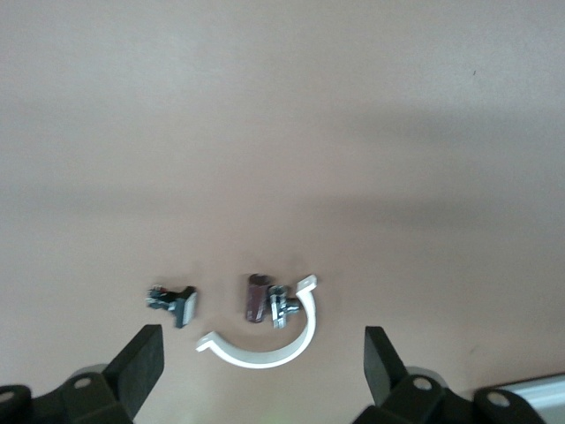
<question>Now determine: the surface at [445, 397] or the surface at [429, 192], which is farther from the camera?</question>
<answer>the surface at [429, 192]</answer>
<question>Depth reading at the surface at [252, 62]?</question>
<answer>37.3 centimetres</answer>
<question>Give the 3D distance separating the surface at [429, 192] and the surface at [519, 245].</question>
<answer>14.5 centimetres</answer>
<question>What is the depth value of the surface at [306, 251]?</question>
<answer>45.2 centimetres</answer>
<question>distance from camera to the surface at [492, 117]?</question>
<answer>38.6 centimetres</answer>
